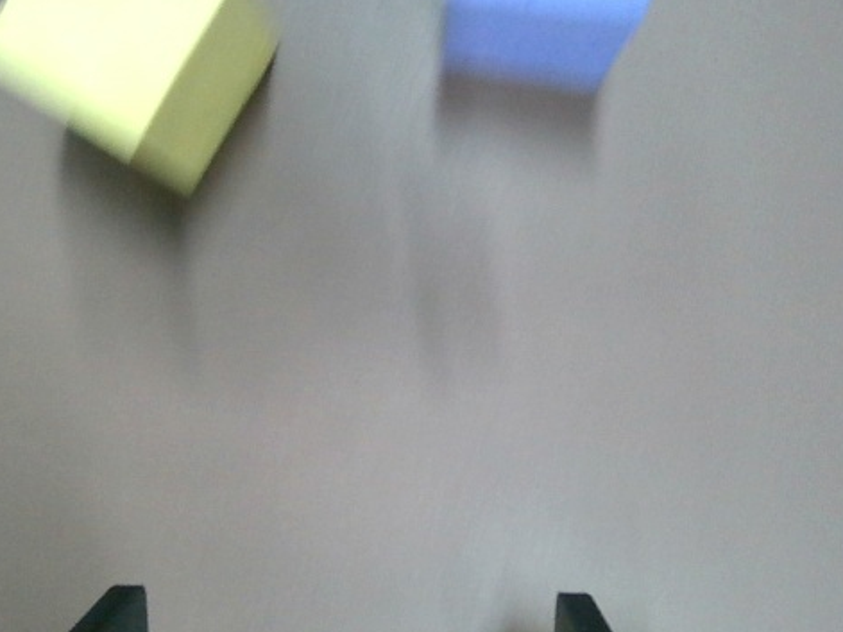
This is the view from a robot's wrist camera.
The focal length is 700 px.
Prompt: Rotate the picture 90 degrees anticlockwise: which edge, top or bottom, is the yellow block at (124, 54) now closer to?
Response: bottom

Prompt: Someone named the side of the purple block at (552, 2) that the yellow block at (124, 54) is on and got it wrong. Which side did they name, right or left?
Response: right

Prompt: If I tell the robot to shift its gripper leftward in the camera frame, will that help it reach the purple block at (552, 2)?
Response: no

